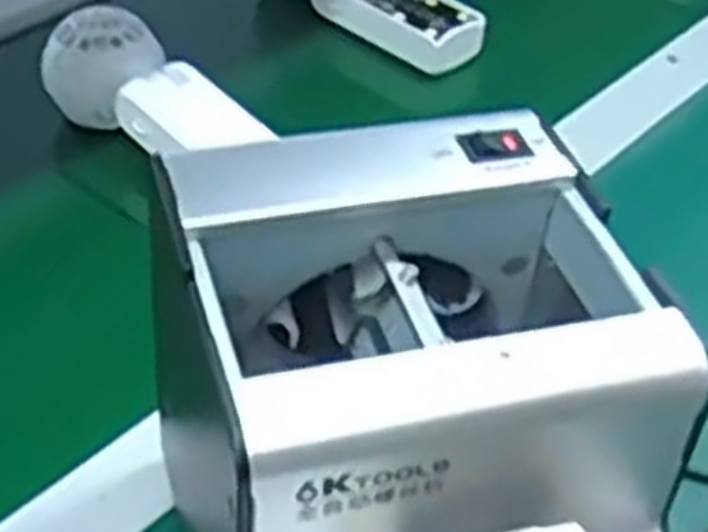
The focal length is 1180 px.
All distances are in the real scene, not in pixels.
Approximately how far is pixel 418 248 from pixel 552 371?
0.257 feet

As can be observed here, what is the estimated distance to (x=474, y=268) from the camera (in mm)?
372

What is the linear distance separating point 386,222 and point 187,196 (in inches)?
2.37

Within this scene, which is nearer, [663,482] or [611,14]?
[663,482]

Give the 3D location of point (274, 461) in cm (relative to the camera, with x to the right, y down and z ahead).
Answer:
(-1.8, 4.5, 27.0)

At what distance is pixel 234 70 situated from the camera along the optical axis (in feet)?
2.41

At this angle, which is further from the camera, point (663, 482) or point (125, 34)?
point (125, 34)

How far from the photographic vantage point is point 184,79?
0.59 m

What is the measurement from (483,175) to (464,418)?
0.10 meters

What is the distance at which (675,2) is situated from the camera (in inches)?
31.54

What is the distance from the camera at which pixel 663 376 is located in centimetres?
29.9

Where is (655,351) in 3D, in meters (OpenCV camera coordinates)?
(0.078, 0.022, 0.303)

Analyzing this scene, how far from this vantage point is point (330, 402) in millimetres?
279

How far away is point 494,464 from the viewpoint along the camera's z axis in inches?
11.96

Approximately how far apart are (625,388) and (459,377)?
0.04 meters

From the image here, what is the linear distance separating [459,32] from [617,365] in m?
0.41

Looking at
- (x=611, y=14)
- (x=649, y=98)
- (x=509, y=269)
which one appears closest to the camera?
(x=509, y=269)

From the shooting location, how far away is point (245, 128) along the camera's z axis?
58.6cm

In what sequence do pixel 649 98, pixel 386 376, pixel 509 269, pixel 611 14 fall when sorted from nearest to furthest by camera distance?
pixel 386 376
pixel 509 269
pixel 649 98
pixel 611 14

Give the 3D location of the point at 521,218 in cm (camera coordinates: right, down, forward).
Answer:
(5.2, -1.5, 36.2)

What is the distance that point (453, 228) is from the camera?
0.36m

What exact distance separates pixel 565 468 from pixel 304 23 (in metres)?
0.45

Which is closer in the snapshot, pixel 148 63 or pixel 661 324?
pixel 661 324
